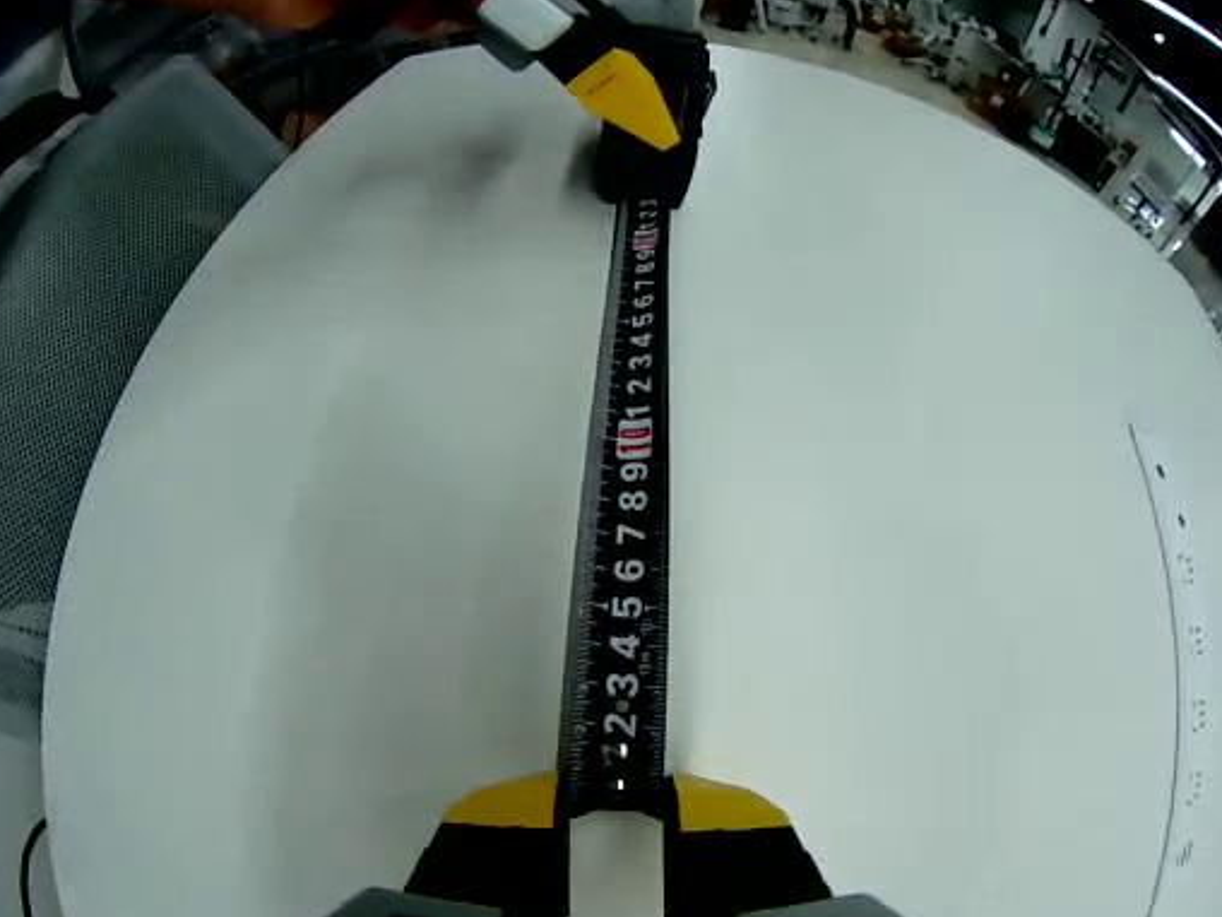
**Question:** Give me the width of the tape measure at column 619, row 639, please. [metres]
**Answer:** about 0.024 metres

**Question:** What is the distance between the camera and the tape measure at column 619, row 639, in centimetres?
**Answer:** about 12.5 centimetres

